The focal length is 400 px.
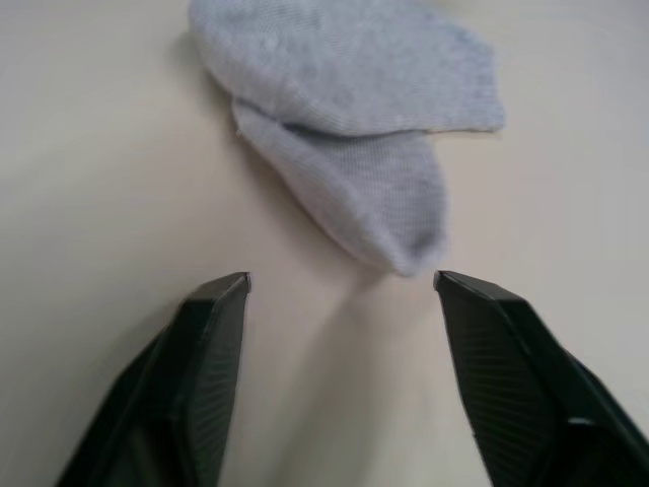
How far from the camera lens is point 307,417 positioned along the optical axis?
0.097 metres

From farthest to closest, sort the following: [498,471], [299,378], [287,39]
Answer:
[287,39]
[299,378]
[498,471]

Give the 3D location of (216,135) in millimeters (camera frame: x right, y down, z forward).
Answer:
(-34, -33, 124)

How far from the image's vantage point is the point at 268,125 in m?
0.122

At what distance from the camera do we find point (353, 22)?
17.7 centimetres

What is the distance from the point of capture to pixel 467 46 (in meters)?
0.211

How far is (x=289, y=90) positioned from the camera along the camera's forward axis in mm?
121

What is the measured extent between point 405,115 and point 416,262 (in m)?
0.067

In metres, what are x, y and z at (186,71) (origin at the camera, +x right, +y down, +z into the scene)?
(-0.046, -0.055, 0.129)

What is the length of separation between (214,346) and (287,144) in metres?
0.068

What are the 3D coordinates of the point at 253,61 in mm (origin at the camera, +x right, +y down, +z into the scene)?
(-23, -56, 124)

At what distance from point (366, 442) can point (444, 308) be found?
1.52 inches

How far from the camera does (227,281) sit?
0.092 m

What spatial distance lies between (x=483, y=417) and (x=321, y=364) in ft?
0.141

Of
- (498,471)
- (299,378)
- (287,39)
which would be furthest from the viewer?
(287,39)

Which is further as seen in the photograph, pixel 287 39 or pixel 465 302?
pixel 287 39

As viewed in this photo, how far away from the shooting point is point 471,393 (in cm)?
8.0

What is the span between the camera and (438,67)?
0.189m

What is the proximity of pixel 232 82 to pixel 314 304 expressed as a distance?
7.4 centimetres

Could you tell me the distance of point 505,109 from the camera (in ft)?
0.643

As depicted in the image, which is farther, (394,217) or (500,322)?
(394,217)

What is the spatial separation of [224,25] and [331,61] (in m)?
0.041
